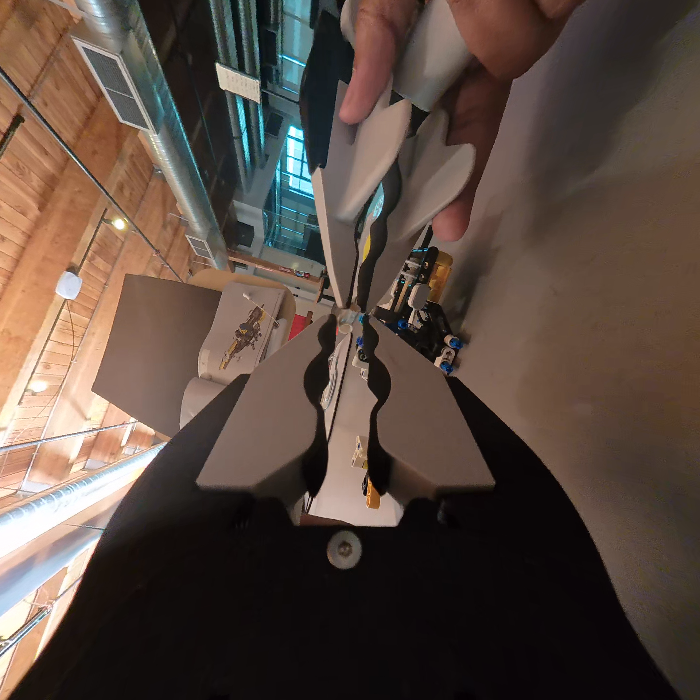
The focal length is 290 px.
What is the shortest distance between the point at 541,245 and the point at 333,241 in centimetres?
10.3

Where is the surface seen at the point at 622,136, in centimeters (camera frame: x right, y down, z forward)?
(11.0, -8.6, 11.8)

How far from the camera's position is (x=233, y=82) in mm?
2345

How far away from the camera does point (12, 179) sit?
253.6 cm

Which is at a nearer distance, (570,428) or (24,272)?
(570,428)

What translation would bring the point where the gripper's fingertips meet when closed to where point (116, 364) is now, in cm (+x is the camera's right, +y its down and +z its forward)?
(-51.2, 4.7, 49.2)

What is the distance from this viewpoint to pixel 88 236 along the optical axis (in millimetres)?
3028

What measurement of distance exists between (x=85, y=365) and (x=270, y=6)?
6411 mm

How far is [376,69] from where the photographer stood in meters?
0.116

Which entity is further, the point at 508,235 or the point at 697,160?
the point at 508,235

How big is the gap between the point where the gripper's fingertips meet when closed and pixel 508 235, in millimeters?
110

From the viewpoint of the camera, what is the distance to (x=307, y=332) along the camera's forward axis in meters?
0.118

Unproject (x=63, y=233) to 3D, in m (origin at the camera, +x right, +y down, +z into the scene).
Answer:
(-2.828, -1.150, 2.900)

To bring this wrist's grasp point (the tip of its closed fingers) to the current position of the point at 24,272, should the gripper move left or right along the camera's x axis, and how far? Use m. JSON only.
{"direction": "left", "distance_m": 3.062}

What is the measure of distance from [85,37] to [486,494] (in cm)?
366.8

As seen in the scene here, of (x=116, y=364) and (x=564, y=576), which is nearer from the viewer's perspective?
(x=564, y=576)

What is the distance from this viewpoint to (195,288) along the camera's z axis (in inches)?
22.51

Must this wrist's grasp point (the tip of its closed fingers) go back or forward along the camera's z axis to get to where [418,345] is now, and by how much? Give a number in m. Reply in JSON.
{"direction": "forward", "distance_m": 0.049}

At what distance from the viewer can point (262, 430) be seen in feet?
0.252

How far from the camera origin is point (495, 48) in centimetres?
10.3

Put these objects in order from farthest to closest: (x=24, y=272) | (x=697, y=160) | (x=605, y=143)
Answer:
(x=24, y=272) → (x=605, y=143) → (x=697, y=160)

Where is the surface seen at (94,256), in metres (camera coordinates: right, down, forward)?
(-3.190, -1.174, 3.674)

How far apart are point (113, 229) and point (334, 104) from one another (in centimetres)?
506.7

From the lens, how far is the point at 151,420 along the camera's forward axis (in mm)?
568

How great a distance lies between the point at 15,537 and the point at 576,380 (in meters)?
4.154

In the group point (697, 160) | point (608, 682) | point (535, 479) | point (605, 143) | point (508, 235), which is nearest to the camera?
point (608, 682)
